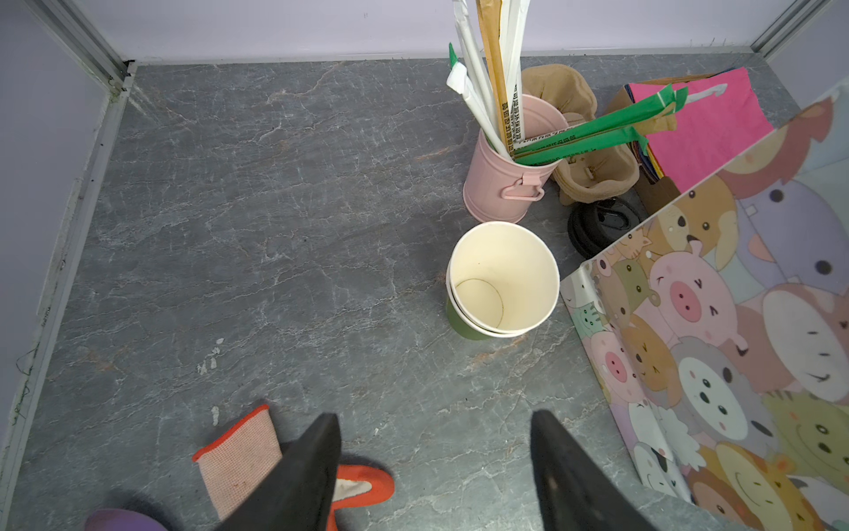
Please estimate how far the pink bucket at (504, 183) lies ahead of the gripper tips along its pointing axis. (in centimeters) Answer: 25.9 centimeters.
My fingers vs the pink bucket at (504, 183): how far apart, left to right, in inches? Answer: Right: 3.2 inches.
